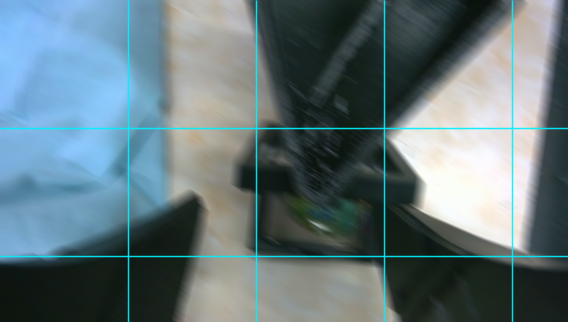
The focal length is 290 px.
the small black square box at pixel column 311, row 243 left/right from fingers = right by 0.5 in
